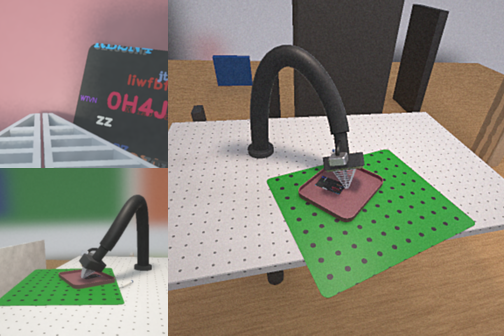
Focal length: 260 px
Estimate the distance from the camera to the tray located at column 16, row 49.
10.2 centimetres
Estimate the distance from the camera to pixel column 68, row 107.
9.4 centimetres
Estimate the distance from the camera to pixel column 65, row 74.
9.6 centimetres
Estimate the distance from the camera to the card located at column 158, row 109.
8.7 centimetres
Estimate the distance from the camera to pixel column 36, row 97.
9.7 centimetres
Estimate the distance from the camera to pixel column 84, row 53.
9.6 centimetres
